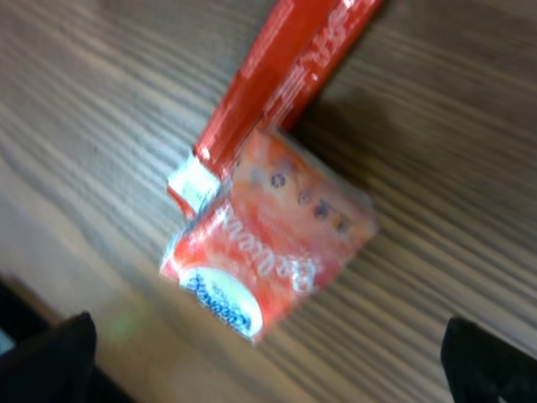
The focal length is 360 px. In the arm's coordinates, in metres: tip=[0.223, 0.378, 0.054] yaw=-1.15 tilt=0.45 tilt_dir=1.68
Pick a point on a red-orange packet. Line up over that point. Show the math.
Red-orange packet: at (265, 246)
Spot straight below the gripper: (307, 280)
Offset right in the image ≈ -0.014 m
Offset up in the image ≈ 0.011 m
Image right, in the arm's axes = (cos(yaw), sin(yaw)) = (cos(-1.15), sin(-1.15)) = (0.408, -0.913)
Image up, in the arm's axes = (-sin(yaw), cos(yaw)) = (0.913, 0.408)
Move = offset right × image right + offset up × image up = -0.014 × (0.408, -0.913) + 0.011 × (0.913, 0.408) = (0.004, 0.017) m
Goal = tip + move = (0.223, 0.378) + (0.004, 0.017) = (0.227, 0.395) m
Distance to move = √(0.004² + 0.017²) = 0.017 m
Lined up to begin with (within 0.02 m)? 0.017 < 0.02, so yes
